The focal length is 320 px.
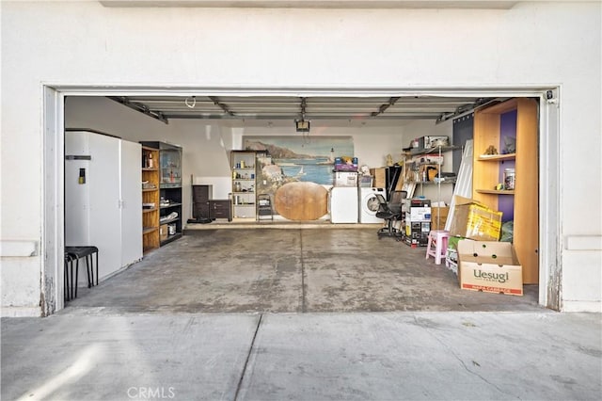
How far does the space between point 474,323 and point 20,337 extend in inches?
141

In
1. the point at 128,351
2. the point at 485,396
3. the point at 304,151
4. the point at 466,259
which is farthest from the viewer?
the point at 304,151

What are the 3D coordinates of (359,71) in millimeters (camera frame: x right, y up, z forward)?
(522, 1149, 2885)

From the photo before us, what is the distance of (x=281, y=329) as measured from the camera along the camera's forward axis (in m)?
2.57

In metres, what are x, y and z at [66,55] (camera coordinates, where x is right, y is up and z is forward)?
(-2.04, 1.26, 2.82)

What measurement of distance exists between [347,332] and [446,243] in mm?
2903

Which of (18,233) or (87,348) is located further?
(18,233)

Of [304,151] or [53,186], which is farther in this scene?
[304,151]

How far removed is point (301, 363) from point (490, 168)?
4.13m

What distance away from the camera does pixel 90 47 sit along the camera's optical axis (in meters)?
2.82

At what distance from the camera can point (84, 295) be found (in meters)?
3.45

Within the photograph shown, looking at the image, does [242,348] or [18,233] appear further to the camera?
[18,233]

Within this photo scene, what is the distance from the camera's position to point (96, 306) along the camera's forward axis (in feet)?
10.2

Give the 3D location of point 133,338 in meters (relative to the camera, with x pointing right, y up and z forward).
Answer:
(-1.26, -1.04, 2.44)

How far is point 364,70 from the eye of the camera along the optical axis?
288 cm

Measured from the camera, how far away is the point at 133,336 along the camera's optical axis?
2473 mm

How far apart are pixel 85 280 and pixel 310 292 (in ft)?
8.54

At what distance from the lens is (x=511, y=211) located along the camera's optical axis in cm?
452

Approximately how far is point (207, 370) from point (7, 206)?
7.66 ft

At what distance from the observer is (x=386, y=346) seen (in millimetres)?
2307

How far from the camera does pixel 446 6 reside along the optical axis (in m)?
2.80

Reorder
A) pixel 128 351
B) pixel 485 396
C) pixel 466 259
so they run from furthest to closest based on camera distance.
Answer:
1. pixel 466 259
2. pixel 128 351
3. pixel 485 396

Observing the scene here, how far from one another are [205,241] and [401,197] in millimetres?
4220
